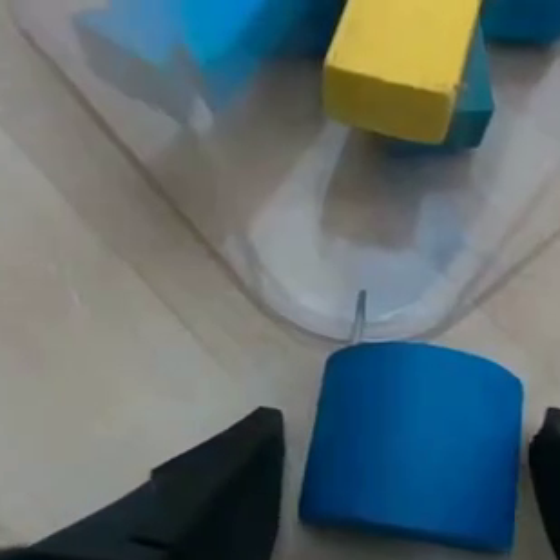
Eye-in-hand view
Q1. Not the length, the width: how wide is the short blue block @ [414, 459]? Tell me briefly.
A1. In reality, the short blue block @ [414, 459] is 3.5cm wide.

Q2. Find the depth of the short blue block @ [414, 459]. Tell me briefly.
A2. Along the camera's viewing axis, the short blue block @ [414, 459] is 9.0cm out.

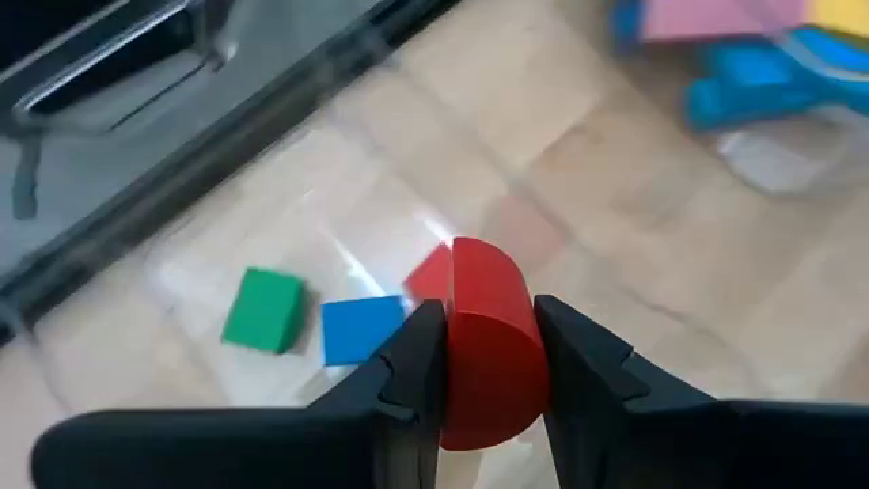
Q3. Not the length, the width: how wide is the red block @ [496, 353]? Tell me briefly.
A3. In reality, the red block @ [496, 353] is 1.8cm wide.

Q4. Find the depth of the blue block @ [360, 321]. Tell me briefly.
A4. Along the camera's viewing axis, the blue block @ [360, 321] is 20.7cm out.

